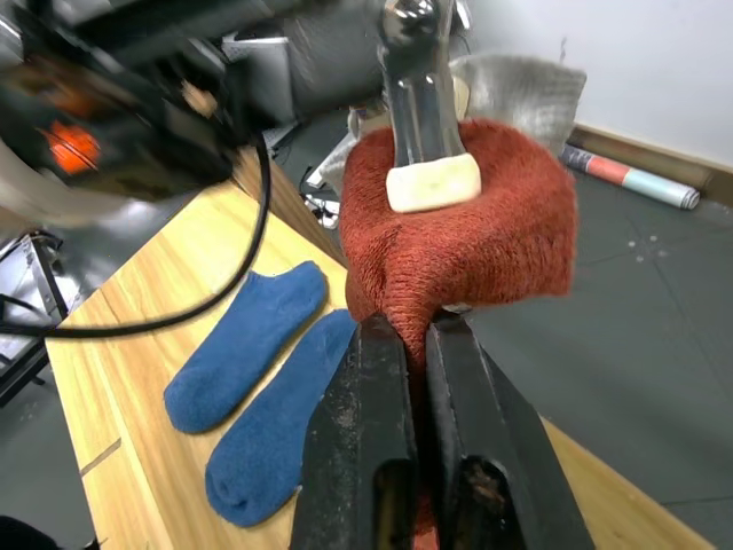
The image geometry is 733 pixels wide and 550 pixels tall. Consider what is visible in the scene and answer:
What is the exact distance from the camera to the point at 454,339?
0.076m

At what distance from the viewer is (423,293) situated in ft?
0.271

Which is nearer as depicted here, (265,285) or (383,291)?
(383,291)

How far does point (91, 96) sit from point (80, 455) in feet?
1.419

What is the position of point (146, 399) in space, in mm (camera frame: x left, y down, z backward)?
(211, 123, -423)

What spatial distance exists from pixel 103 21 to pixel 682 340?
1.004 metres

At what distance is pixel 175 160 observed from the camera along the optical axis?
11.3 cm

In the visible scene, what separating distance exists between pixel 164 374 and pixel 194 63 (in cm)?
38.5

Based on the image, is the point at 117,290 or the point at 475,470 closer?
the point at 475,470

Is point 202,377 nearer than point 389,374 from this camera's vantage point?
No

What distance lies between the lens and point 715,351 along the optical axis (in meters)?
0.805

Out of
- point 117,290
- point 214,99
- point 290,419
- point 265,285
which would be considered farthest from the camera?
point 117,290

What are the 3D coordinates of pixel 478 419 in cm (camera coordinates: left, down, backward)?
(-1.6, 2.1, -6.2)

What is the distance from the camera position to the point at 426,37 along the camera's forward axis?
9.7 cm

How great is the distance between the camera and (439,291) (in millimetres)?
83

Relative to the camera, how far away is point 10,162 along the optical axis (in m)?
0.109

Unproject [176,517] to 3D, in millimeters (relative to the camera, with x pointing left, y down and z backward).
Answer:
(145, 188, -336)

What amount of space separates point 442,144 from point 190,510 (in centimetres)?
34.9

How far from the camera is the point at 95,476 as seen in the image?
1.290 ft

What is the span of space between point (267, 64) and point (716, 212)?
1.129 meters

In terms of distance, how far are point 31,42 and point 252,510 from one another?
30.0 cm

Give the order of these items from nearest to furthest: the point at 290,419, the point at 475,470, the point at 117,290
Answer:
the point at 475,470
the point at 290,419
the point at 117,290

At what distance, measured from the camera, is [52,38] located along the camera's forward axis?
0.315 ft
